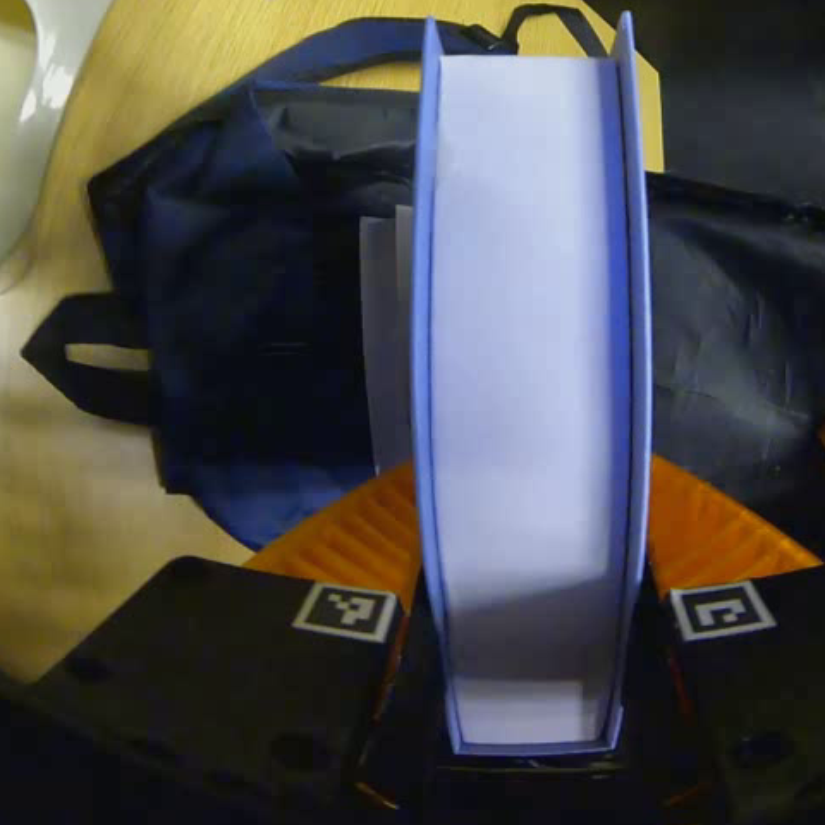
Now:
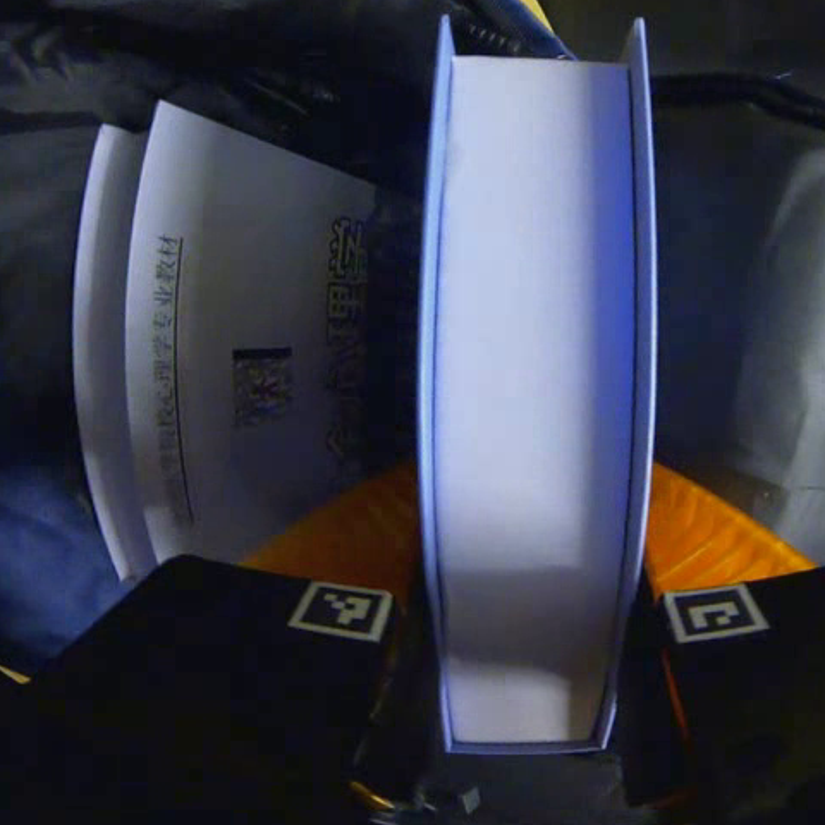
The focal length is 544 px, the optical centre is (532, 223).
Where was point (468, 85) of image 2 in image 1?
moved
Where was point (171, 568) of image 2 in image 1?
on the gripper
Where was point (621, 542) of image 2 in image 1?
on the gripper
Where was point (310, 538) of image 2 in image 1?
on the gripper
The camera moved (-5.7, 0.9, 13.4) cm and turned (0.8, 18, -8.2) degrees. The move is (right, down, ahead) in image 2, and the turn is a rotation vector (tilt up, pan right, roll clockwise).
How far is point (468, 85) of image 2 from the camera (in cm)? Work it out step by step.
In image 1: it moved, so can't triangulate
Estimated depth: about 10.5 cm
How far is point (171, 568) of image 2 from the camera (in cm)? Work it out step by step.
In image 1: it moves with the camera, so can't triangulate
Estimated depth: about 5.7 cm
